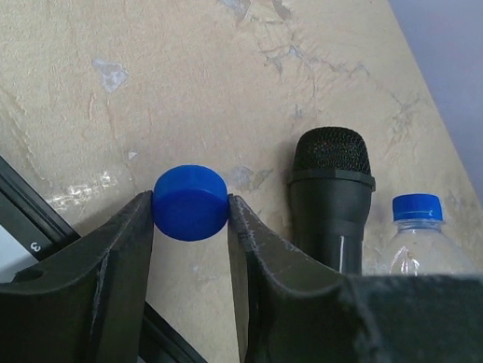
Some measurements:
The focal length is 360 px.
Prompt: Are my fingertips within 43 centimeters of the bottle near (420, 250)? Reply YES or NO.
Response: YES

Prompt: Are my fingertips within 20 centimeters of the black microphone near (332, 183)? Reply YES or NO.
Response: YES

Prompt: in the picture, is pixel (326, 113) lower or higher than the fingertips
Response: higher

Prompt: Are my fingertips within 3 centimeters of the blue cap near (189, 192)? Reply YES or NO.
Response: YES

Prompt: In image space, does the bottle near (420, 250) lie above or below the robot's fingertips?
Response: below

